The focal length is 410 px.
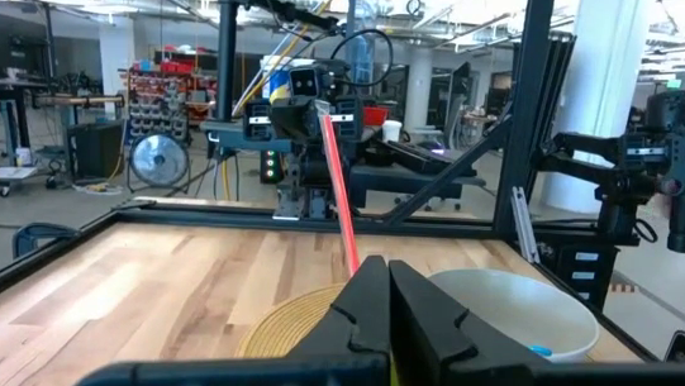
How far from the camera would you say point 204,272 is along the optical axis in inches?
23.28

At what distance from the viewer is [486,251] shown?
0.762 metres

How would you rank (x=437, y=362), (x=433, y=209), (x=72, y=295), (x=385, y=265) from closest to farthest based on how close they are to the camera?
(x=437, y=362) < (x=385, y=265) < (x=72, y=295) < (x=433, y=209)

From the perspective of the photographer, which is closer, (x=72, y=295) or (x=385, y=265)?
(x=385, y=265)

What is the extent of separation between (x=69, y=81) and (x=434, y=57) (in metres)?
4.154

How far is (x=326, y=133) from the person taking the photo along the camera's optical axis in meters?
0.335

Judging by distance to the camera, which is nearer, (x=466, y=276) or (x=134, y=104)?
(x=466, y=276)

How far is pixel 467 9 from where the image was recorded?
14.637 ft

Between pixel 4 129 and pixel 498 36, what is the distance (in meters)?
5.304

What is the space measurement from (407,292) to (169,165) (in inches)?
164.52

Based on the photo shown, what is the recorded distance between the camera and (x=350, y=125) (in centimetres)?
56.5

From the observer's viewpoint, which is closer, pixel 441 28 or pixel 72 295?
pixel 72 295

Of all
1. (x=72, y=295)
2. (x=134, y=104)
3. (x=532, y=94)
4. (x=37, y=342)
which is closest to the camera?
(x=37, y=342)

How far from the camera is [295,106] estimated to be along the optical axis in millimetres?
547

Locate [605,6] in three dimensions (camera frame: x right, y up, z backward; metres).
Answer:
(1.925, 1.360, -2.952)

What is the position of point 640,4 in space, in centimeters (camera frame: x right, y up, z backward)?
(212.8, 134.9, -288.0)

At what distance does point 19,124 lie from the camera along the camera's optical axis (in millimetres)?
4207

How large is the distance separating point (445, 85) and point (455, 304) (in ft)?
15.740

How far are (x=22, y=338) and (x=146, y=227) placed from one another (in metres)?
0.361

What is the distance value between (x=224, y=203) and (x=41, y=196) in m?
3.919

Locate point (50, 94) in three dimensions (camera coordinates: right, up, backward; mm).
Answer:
(-3079, 1039, -4406)

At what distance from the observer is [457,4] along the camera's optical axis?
4.433m

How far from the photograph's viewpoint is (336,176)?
325mm
